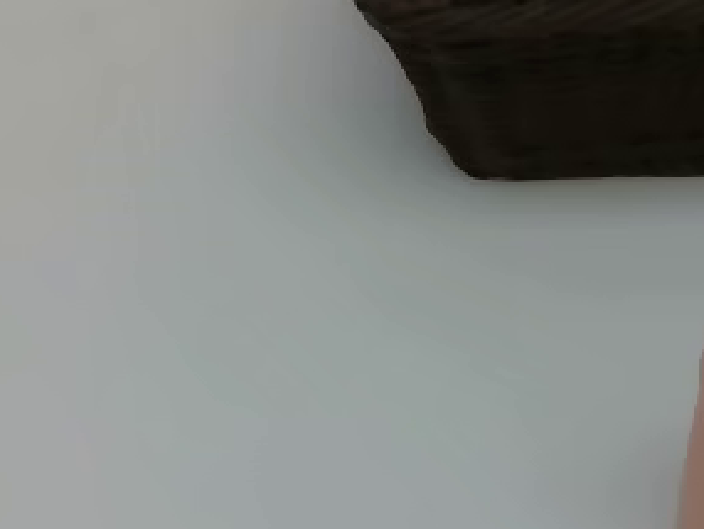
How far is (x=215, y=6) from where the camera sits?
2.146 feet

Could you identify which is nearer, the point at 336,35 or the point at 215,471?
the point at 215,471

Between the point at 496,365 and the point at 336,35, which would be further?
the point at 336,35

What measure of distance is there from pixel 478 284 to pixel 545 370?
0.05 meters

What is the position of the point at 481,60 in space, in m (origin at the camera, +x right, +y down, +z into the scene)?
(0.043, -0.067, 0.498)

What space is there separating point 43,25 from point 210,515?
0.27m

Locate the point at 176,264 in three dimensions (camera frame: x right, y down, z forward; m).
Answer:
(-0.064, 0.000, 0.547)

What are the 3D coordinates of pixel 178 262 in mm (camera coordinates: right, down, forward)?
(-63, -1, 548)

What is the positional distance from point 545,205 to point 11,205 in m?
0.20

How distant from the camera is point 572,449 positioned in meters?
0.47

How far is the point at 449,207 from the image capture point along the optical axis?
0.56 meters

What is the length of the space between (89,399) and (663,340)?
194 mm

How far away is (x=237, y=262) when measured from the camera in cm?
54.6

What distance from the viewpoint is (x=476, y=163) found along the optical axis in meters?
0.55

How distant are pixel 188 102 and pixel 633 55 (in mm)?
196

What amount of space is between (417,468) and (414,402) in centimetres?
2.7

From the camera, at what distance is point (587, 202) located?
55.0 centimetres

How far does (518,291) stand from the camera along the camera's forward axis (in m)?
0.52

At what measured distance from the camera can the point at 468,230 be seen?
54.6cm

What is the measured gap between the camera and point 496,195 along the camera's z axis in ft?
1.83
